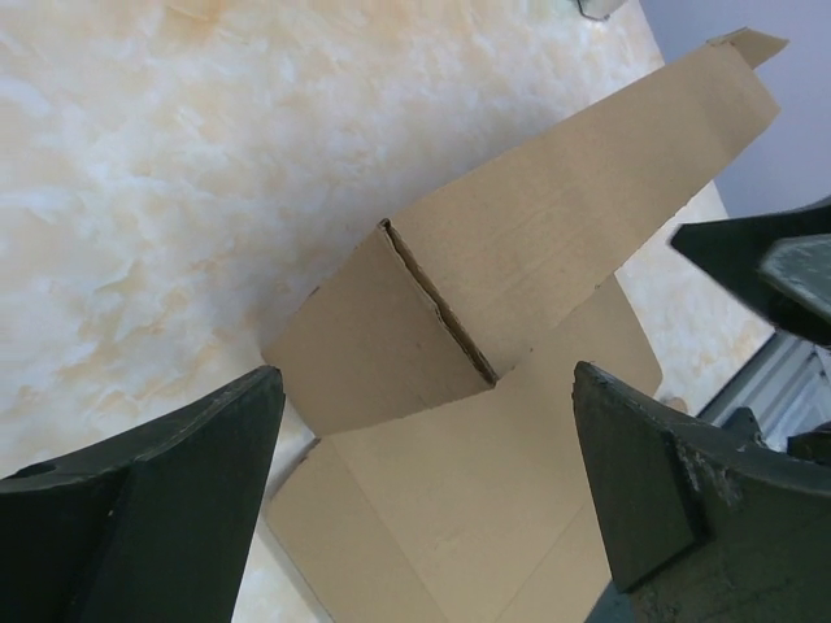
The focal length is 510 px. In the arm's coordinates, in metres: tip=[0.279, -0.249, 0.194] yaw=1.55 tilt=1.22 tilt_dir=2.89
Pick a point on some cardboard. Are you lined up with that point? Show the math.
Cardboard: at (514, 243)
Where the gripper would land if lowered straight down: (268, 416)
Error right in the picture ≈ 0.030 m
Error up in the picture ≈ 0.046 m
Picture right, in the arm's axes = (cos(yaw), sin(yaw)) = (cos(1.55), sin(1.55)) = (0.021, 1.000)
Picture up, in the arm's axes = (-sin(yaw), cos(yaw)) = (-1.000, 0.021)
Move = error right × picture right + error up × picture up = 0.030 × (0.021, 1.000) + 0.046 × (-1.000, 0.021) = (-0.045, 0.031) m
Target = tip + move = (0.279, -0.249) + (-0.045, 0.031) = (0.234, -0.218) m
Length of the move = √((-0.045)² + 0.031²) = 0.055 m
Lined up (within 0.02 m)? 0.055 ≥ 0.02, so no
